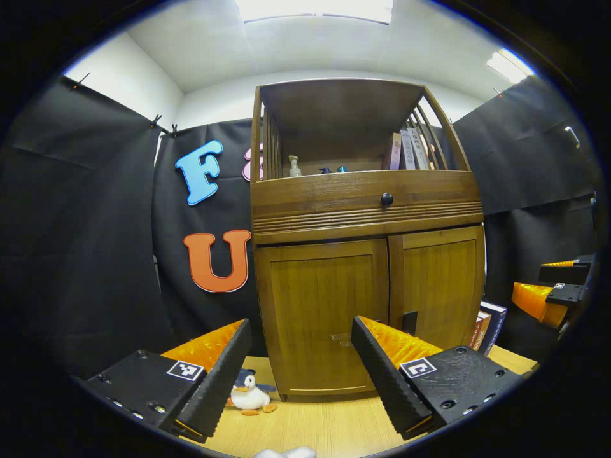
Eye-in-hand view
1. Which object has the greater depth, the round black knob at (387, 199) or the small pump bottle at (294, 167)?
the small pump bottle
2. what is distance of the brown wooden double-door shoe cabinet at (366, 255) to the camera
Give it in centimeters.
~38 cm
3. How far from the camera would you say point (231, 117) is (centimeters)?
~92 cm
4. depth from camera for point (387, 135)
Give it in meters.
~0.72 m
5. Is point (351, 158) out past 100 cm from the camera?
nope
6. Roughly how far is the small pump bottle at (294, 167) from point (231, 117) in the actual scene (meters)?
~0.61 m
